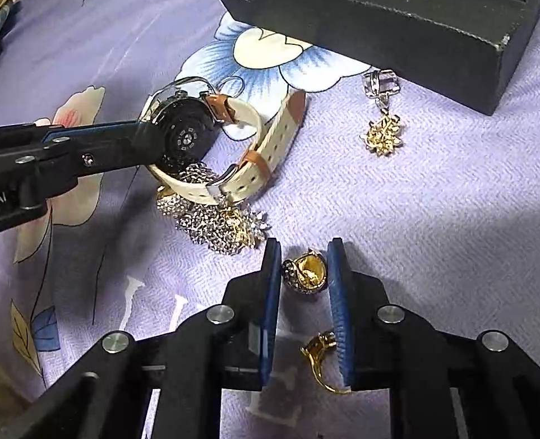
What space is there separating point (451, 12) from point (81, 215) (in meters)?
0.258

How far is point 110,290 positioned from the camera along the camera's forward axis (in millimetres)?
169

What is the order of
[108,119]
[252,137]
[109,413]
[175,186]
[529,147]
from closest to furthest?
[109,413]
[529,147]
[175,186]
[252,137]
[108,119]

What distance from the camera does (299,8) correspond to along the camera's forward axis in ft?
0.515

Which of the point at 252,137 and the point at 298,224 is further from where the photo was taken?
the point at 252,137

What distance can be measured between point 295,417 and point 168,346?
0.069 m

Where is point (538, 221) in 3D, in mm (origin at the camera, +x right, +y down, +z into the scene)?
(99, 5, 101)

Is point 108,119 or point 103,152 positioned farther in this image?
point 108,119

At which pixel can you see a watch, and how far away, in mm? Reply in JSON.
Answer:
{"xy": [185, 134], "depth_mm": 167}

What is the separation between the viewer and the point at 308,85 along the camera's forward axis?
0.561 feet

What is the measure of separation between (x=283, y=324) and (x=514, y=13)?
200mm

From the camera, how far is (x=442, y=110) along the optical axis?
0.440 feet

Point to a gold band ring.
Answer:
(318, 352)

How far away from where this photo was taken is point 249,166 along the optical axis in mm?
138

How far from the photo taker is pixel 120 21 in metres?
0.284

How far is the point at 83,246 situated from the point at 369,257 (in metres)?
0.164

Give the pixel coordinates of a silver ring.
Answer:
(379,84)

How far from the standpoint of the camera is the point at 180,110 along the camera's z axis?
0.160m

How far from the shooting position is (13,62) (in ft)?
1.201

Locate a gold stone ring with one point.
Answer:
(307,271)

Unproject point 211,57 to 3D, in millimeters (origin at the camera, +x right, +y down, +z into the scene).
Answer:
(-42, -109, 215)
